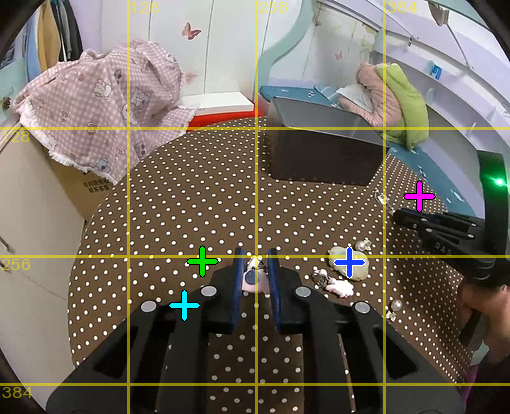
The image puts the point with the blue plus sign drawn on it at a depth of 6.1 in.
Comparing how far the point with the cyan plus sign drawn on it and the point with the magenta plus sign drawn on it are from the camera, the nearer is the point with the cyan plus sign drawn on it.
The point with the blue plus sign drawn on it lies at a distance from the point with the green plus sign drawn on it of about 5.0 in.
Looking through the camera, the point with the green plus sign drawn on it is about 5.9 in away.
